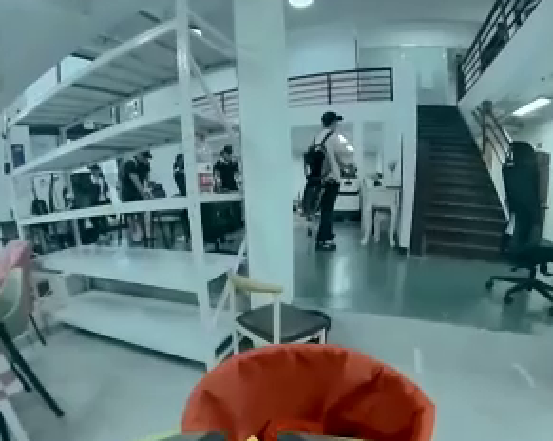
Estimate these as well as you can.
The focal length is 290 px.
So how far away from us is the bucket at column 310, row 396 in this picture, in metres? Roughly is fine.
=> The distance from the camera to the bucket at column 310, row 396 is 0.23 m.
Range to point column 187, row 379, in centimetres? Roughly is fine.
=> The camera is separated from point column 187, row 379 by 142 cm.
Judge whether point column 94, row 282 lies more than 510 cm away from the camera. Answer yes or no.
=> no
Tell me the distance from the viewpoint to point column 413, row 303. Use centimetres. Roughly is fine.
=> The z-distance from the camera to point column 413, row 303 is 175 cm.
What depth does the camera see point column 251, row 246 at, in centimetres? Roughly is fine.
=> The range from the camera to point column 251, row 246 is 166 cm.
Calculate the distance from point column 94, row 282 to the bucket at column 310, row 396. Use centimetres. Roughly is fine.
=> The vector from point column 94, row 282 to the bucket at column 310, row 396 has a length of 299 cm.
